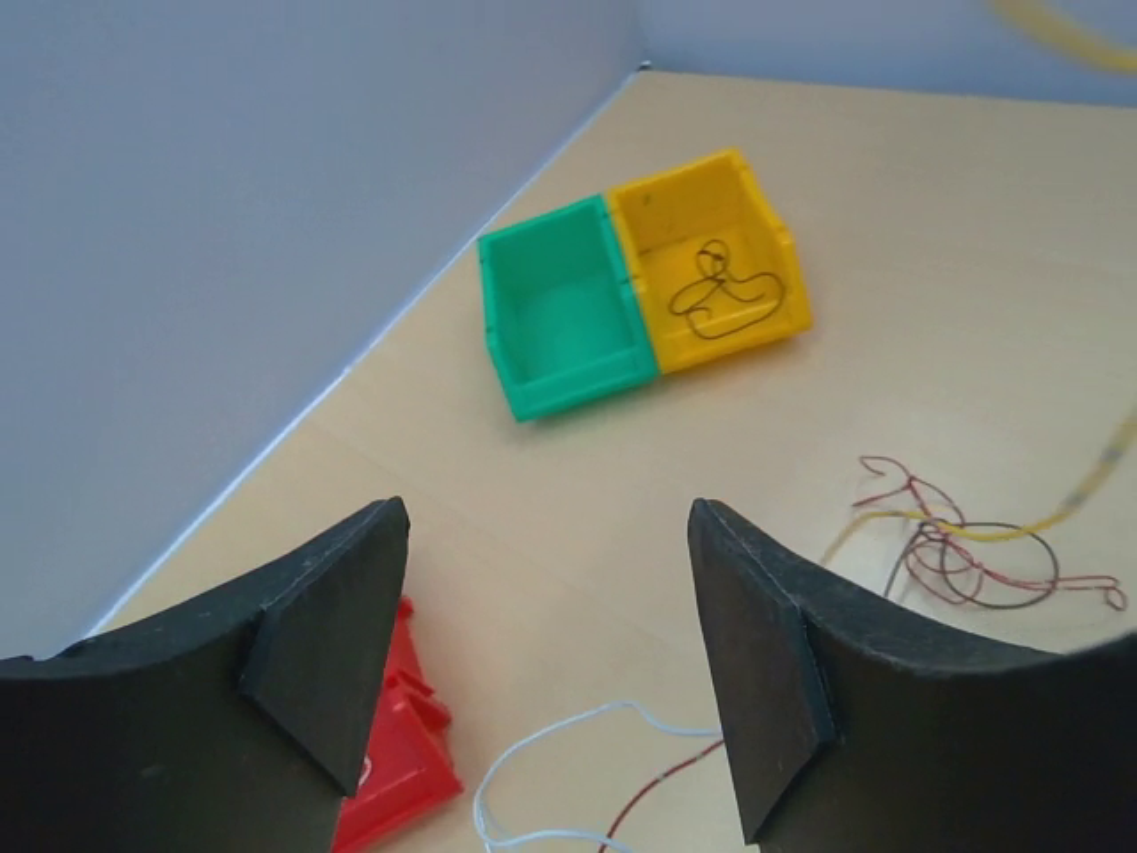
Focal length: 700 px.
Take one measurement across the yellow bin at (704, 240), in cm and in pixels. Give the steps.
Actual size ≈ 12.0 cm
Edges: (634, 283), (789, 233)
Apparent size = √((789 − 634)² + (283 − 233)²) = 163 px
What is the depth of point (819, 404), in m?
0.510
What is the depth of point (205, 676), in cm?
6.9
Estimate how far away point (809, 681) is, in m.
0.076
